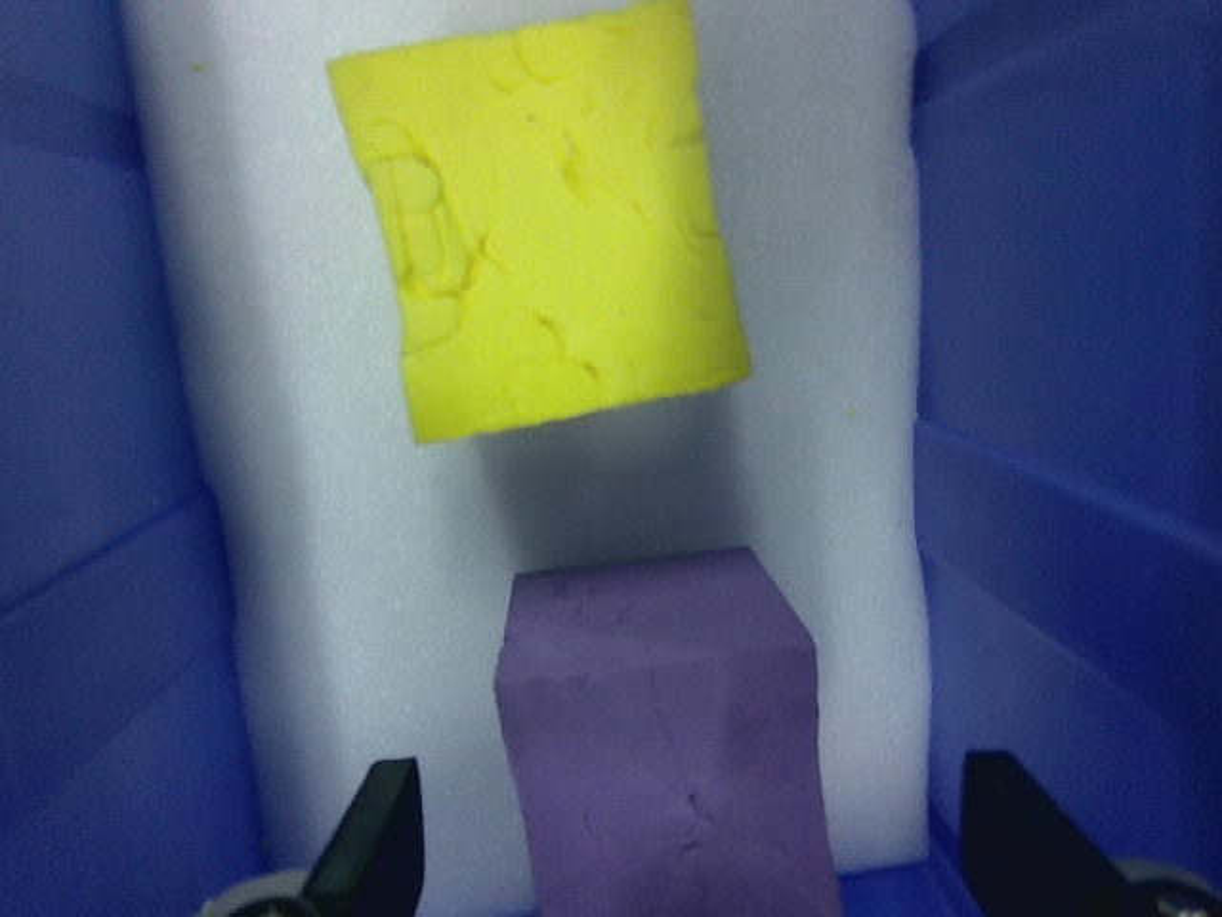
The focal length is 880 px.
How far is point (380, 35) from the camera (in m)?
0.189
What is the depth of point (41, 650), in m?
0.146
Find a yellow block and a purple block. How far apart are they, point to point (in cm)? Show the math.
Yellow block: pixel (556, 237), depth ≈ 14.3 cm
Purple block: pixel (659, 734), depth ≈ 16.1 cm
Difference in the image plane ≈ 8.8 cm
Depth difference = 16.1 - 14.3 = 1.8 cm
Distance = sqrt(difference in the image plane^2 + depth difference^2) = sqrt(8.8^2 + 1.8^2) = 9.0 cm
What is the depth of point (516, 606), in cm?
19.0
